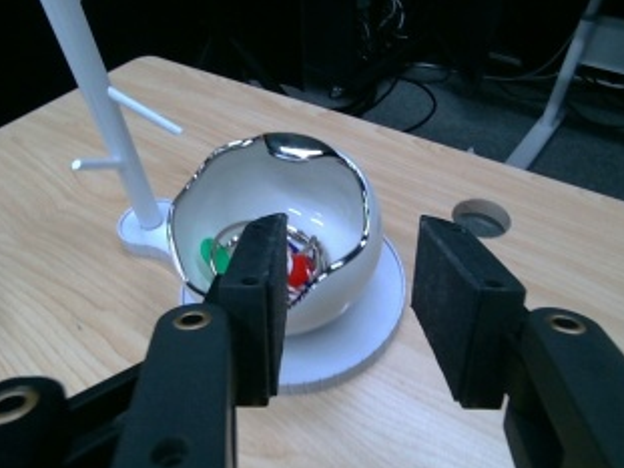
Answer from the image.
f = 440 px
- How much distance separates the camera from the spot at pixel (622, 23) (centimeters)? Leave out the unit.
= 127
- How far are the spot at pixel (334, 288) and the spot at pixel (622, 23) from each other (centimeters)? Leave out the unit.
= 151
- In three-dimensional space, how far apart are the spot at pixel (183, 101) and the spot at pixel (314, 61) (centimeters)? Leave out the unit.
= 123
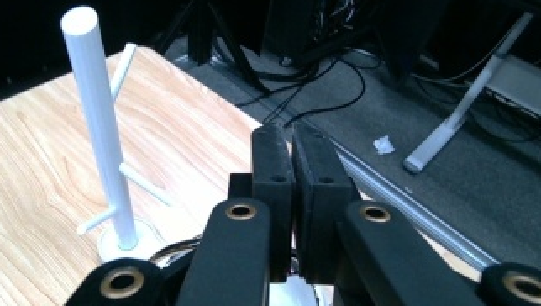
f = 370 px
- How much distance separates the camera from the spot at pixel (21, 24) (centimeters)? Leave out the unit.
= 102
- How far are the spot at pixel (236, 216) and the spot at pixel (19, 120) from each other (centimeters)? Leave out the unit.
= 53
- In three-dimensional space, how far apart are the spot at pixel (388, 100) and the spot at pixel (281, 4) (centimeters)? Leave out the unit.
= 66
